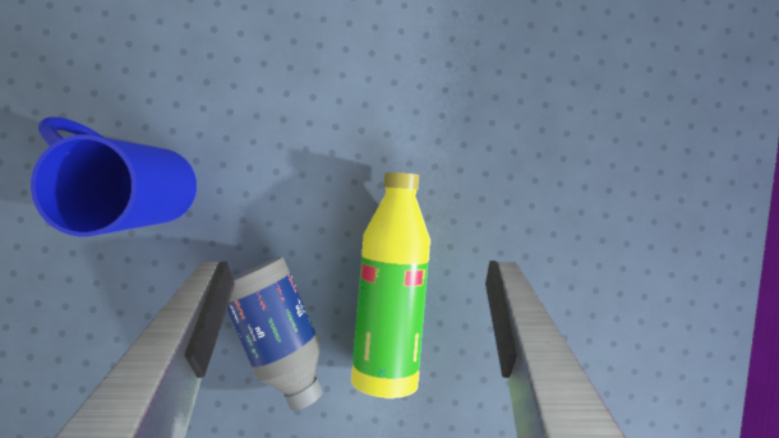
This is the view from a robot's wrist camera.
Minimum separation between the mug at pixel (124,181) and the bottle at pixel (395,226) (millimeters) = 156
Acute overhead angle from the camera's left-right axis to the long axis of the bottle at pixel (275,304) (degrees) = 67
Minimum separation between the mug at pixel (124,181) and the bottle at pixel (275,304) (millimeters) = 71
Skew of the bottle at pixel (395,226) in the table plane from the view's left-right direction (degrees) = 85
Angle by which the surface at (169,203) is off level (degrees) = 90
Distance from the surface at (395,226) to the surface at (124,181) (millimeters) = 247
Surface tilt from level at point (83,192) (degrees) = 90
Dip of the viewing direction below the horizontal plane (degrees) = 85
